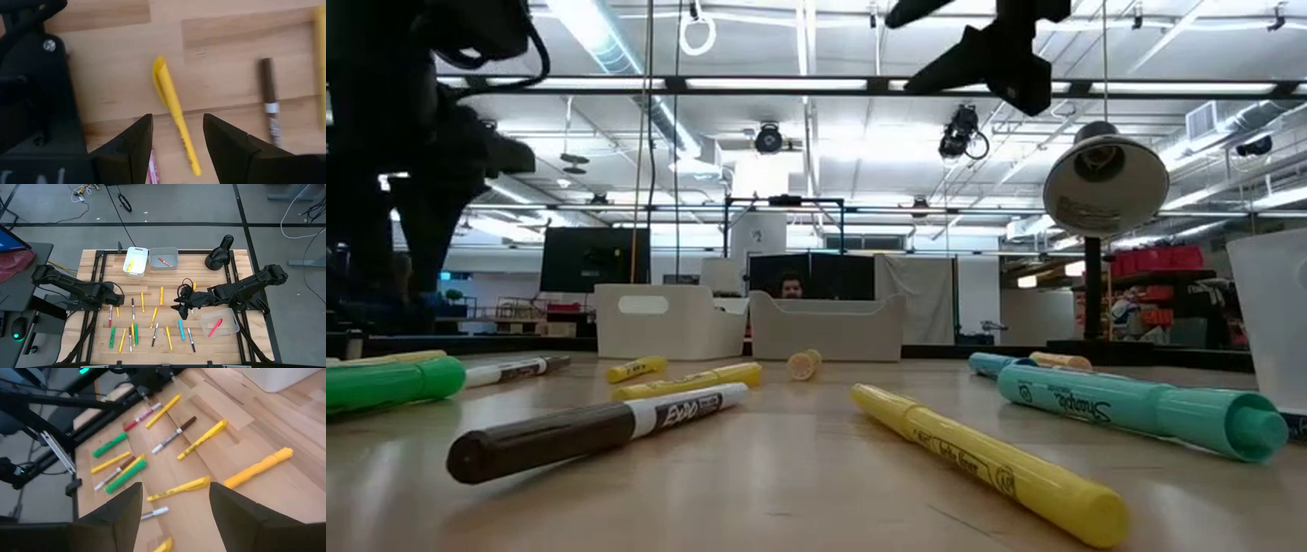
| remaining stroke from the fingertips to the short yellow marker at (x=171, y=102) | 2.4 inches. |
